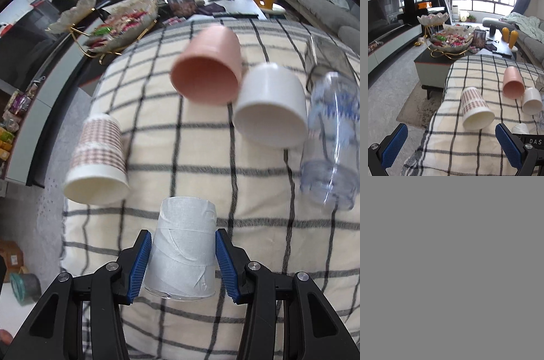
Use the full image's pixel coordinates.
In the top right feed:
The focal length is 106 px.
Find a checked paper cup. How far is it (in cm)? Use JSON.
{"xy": [475, 107], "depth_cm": 20.9}
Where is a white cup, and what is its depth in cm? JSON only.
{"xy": [531, 103], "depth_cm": 23.2}
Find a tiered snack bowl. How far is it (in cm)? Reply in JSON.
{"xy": [451, 42], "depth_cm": 60.5}
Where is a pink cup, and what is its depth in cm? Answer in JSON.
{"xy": [513, 84], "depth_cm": 28.1}
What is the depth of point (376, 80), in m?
1.182
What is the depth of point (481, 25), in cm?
300.2
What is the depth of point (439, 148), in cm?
21.5
